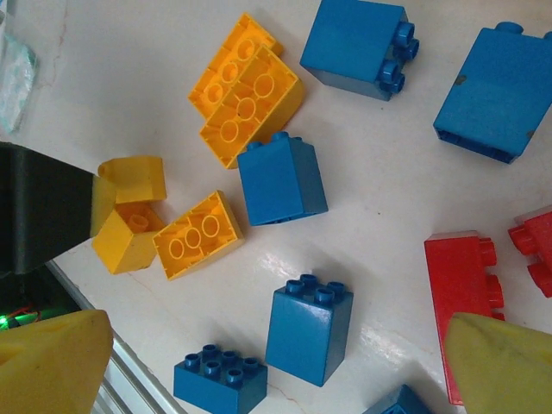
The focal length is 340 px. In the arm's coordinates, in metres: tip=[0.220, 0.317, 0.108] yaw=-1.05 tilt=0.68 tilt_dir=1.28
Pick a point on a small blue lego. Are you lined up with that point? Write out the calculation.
Small blue lego: at (222, 383)
Spot straight below the gripper: (366, 273)
Error right in the picture ≈ -0.072 m
Error up in the picture ≈ -0.064 m
Picture right, in the arm's axes = (cos(yaw), sin(yaw)) = (cos(-1.05), sin(-1.05)) = (0.498, -0.867)
Picture up, in the arm's axes = (-sin(yaw), cos(yaw)) = (0.867, 0.498)
Move = error right · picture right + error up · picture up = -0.072 · (0.498, -0.867) + (-0.064) · (0.867, 0.498) = (-0.091, 0.031) m
Target = tip + move = (0.220, 0.317) + (-0.091, 0.031) = (0.129, 0.348) m
Distance to move = √((-0.091)² + 0.031²) = 0.096 m
Lined up (within 0.02 m)? 0.096 ≥ 0.02, so no
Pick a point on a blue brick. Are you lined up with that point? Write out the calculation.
Blue brick: at (311, 310)
Spot straight below the gripper: (366, 273)
Error right in the picture ≈ -0.017 m
Error up in the picture ≈ -0.014 m
Picture right, in the arm's axes = (cos(yaw), sin(yaw)) = (cos(-1.05), sin(-1.05)) = (0.498, -0.867)
Picture up, in the arm's axes = (-sin(yaw), cos(yaw)) = (0.867, 0.498)
Move = error right · picture right + error up · picture up = -0.017 · (0.498, -0.867) + (-0.014) · (0.867, 0.498) = (-0.021, 0.008) m
Target = tip + move = (0.220, 0.317) + (-0.021, 0.008) = (0.199, 0.325) m
Distance to move = √((-0.021)² + 0.008²) = 0.022 m
Lined up (within 0.02 m)? 0.022 ≥ 0.02, so no
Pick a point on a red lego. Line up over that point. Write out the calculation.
Red lego: at (459, 258)
Spot straight below the gripper: (366, 273)
Error right in the picture ≈ 0.043 m
Error up in the picture ≈ 0.015 m
Picture right, in the arm's axes = (cos(yaw), sin(yaw)) = (cos(-1.05), sin(-1.05)) = (0.498, -0.867)
Picture up, in the arm's axes = (-sin(yaw), cos(yaw)) = (0.867, 0.498)
Move = error right · picture right + error up · picture up = 0.043 · (0.498, -0.867) + 0.015 · (0.867, 0.498) = (0.034, -0.030) m
Target = tip + move = (0.220, 0.317) + (0.034, -0.030) = (0.254, 0.287) m
Distance to move = √(0.034² + (-0.030)²) = 0.045 m
Already lined up (within 0.02 m)? 0.045 ≥ 0.02, so no
